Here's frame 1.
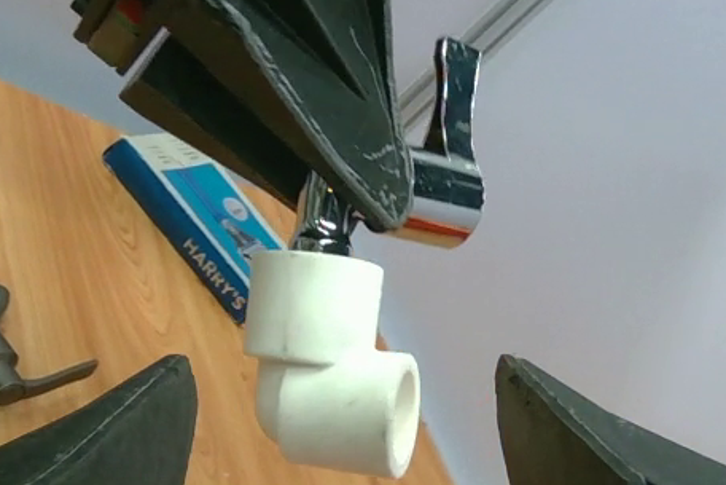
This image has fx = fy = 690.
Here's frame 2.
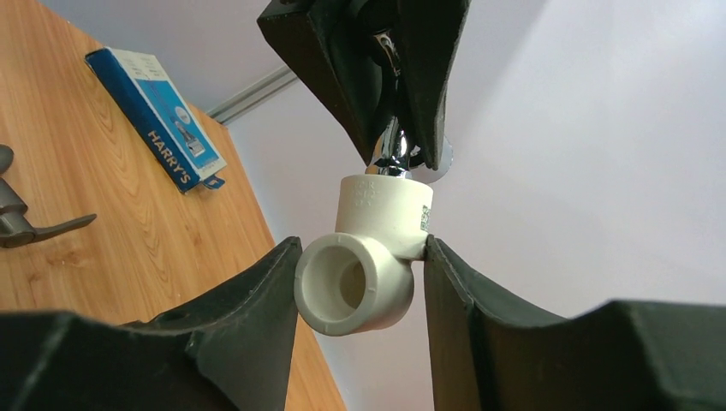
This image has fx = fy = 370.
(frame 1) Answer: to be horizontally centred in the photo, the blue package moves right.
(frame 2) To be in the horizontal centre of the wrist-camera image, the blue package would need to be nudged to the right.
